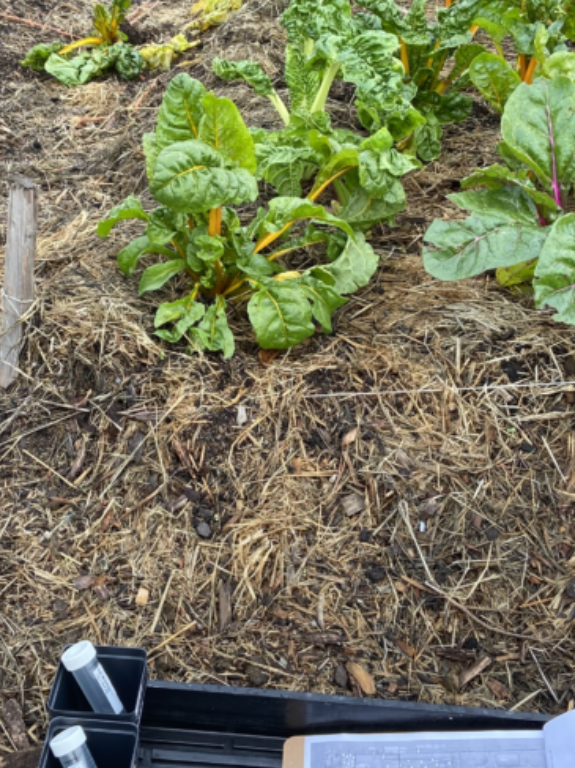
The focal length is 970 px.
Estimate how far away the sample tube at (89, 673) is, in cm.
169.0
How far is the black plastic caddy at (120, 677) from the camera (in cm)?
178.8
